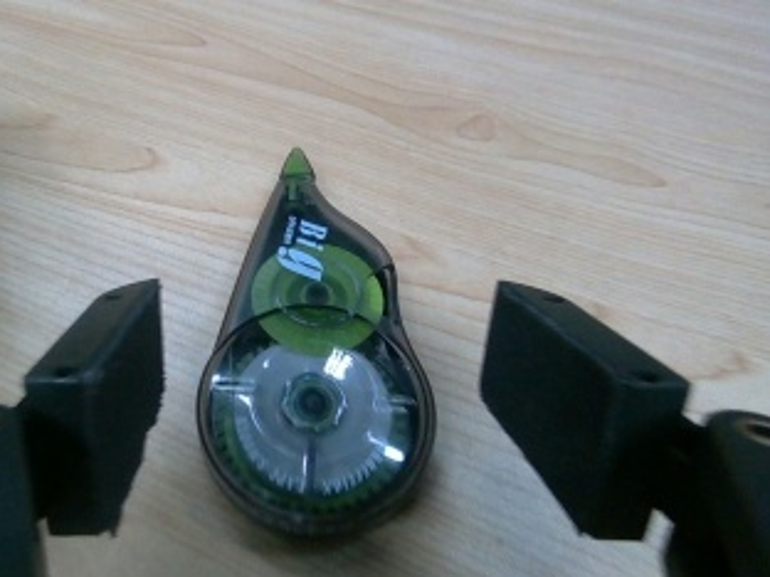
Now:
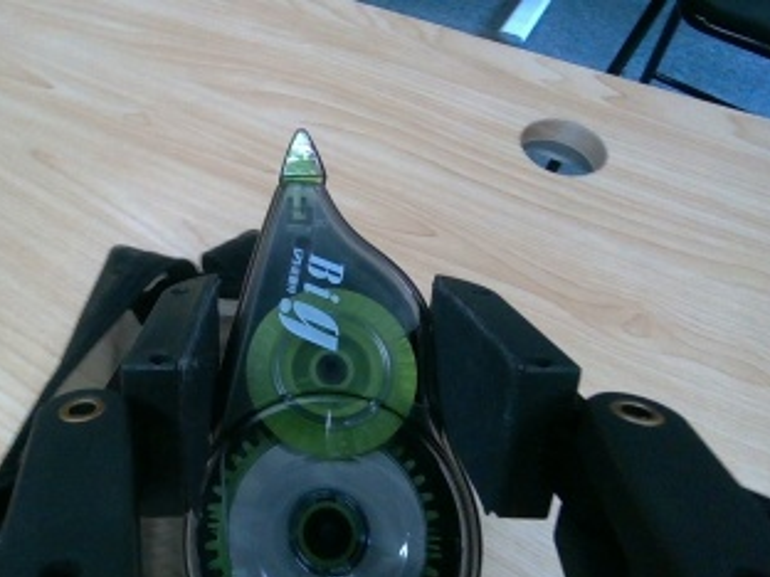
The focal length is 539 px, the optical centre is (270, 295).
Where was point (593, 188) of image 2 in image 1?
out of view
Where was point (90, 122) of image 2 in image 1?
out of view
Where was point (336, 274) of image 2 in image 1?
moved
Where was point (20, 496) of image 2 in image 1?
on the gripper
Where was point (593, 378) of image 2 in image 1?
[412, 193]
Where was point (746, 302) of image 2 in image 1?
[620, 94]
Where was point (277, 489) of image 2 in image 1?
moved
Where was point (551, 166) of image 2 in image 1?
out of view
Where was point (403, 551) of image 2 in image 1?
moved
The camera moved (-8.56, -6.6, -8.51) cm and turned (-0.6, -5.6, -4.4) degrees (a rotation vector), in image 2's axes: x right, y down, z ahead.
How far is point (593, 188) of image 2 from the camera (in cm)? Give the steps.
In image 1: out of view, so can't triangulate
Depth by eye ≈ 30.2 cm
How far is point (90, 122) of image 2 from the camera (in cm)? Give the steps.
In image 1: out of view, so can't triangulate
Depth by eye ≈ 34.5 cm
